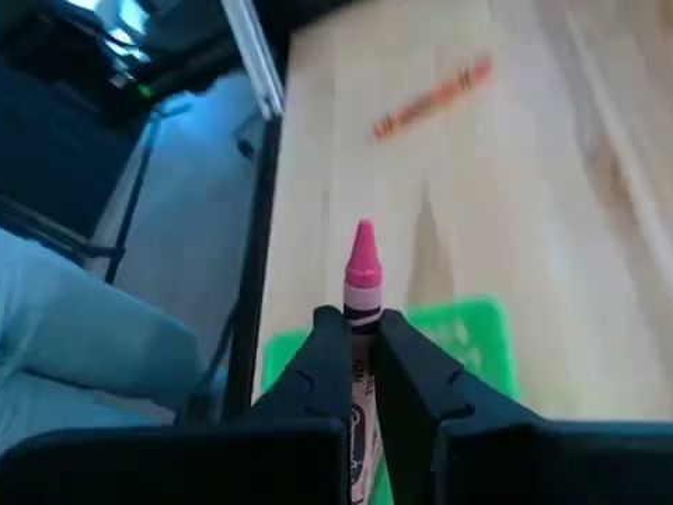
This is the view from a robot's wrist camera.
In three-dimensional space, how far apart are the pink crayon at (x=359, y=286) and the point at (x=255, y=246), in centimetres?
25.8 centimetres
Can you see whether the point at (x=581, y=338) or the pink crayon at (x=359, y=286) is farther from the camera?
The point at (x=581, y=338)
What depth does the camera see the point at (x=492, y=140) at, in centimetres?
28.4 centimetres
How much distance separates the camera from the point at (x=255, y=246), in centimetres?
34.4 centimetres
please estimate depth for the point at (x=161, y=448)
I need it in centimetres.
3.4 centimetres
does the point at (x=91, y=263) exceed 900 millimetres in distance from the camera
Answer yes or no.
Yes
